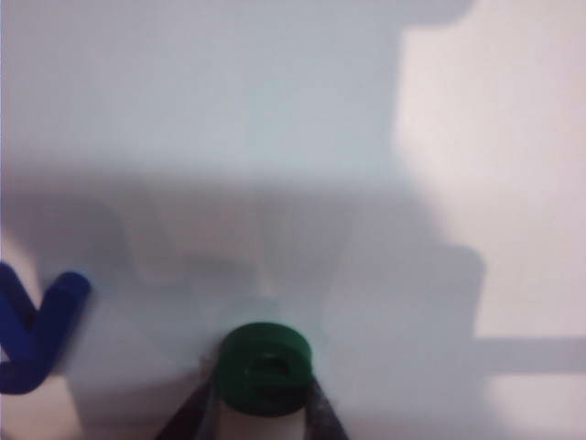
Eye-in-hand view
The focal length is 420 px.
**Question:** Give me the range from the camera to the point at <402, 34>. (in mm) A rough figure will do.
**Answer:** 70 millimeters.

**Question:** distance between the point at <415, 419> and the point at <402, 34> (mm)? A rough figure will do.
**Answer:** 92 millimeters.

**Question:** The point at <415, 419> is how far from the camera (mm)? A rough figure will do.
**Answer:** 109 millimeters.

**Question:** From where this photo was taken, how far away is the point at <186, 106> (mm)? A rough figure will do.
**Answer:** 75 millimeters.

**Question:** quick q: the point at <357, 43> under 30 millimeters from the cam? Yes or no?
**Answer:** No.

**Question:** What depth does the camera see the point at <558, 238> at (mm)? A rough figure will do.
**Answer:** 87 millimeters.

**Question:** please estimate depth for the point at <162, 346>
(in mm) A rough figure will do.
**Answer:** 97 millimeters.

**Question:** Estimate the distance between the camera and the point at <137, 367>. (in mm) A rough figure will do.
**Answer:** 100 millimeters.

